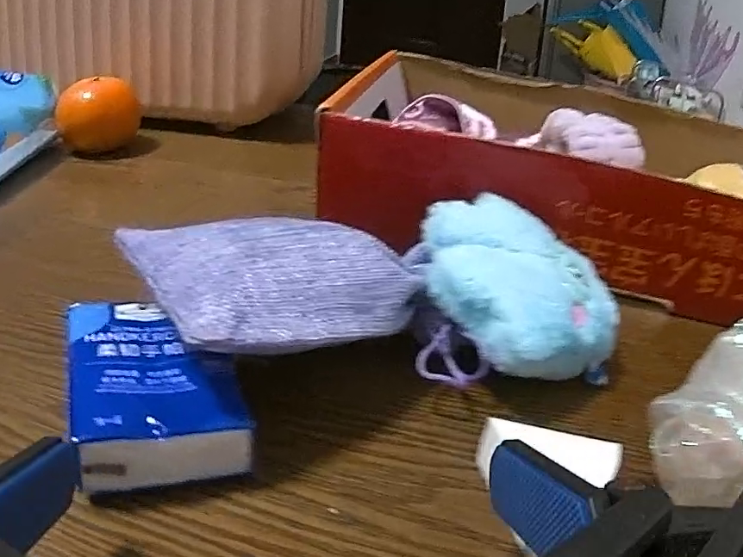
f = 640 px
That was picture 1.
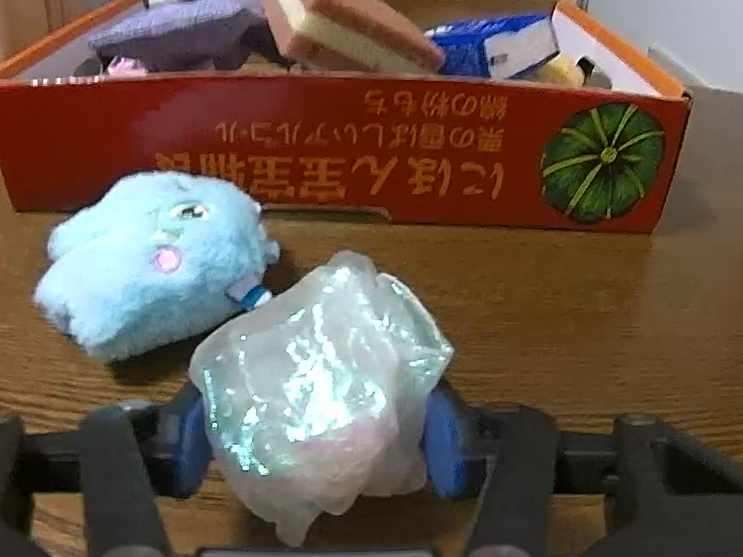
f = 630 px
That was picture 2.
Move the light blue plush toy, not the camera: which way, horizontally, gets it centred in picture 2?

Right.

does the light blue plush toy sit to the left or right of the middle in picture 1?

Right.

